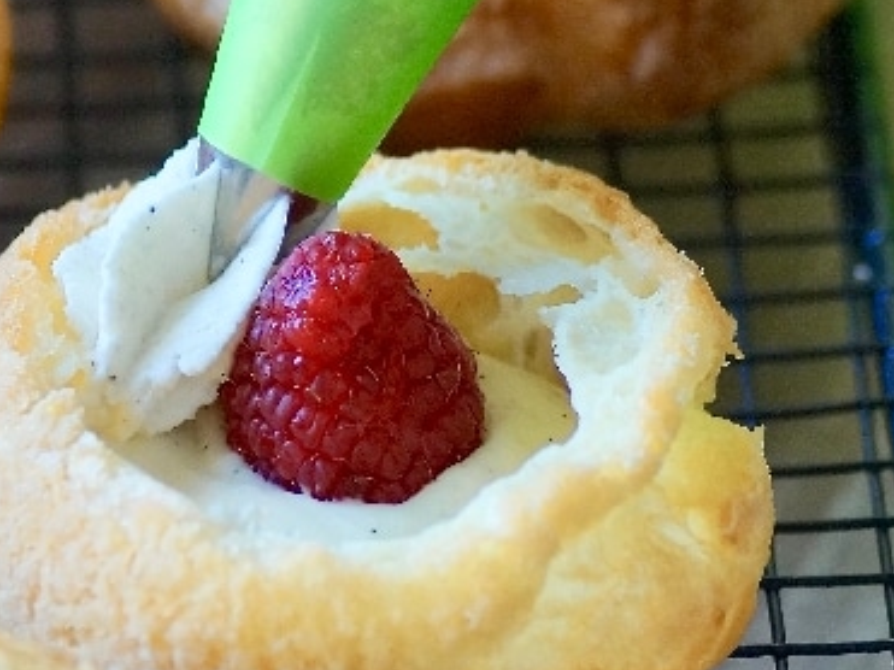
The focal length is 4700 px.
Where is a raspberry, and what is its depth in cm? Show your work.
Position in the image: (350, 379)
Opposite edges: (300, 247), (403, 502)
Apparent size = √((403 - 300)² + (502 - 247)²) = 275 px
Real size ≈ 2.2 cm
Depth = focal length · real size / apparent size = 4700 · 2.2 / 275 = 37.6 cm
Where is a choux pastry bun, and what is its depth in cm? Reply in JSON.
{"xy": [345, 582], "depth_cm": 37.2}
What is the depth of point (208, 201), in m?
0.392
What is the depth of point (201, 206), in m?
0.392
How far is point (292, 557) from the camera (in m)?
0.374
